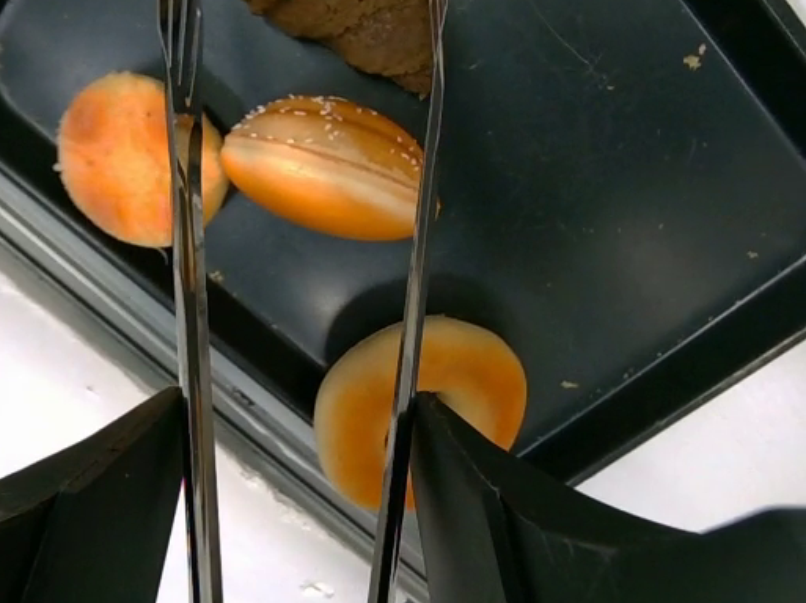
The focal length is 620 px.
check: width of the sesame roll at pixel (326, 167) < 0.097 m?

Yes

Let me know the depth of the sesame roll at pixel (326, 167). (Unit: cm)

Looks like 21.2 cm.

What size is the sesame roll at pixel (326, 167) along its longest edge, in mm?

About 73 mm, I think.

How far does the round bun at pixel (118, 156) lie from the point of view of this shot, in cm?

23.0 cm from the camera.

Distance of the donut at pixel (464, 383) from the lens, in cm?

Maybe 25.6 cm.

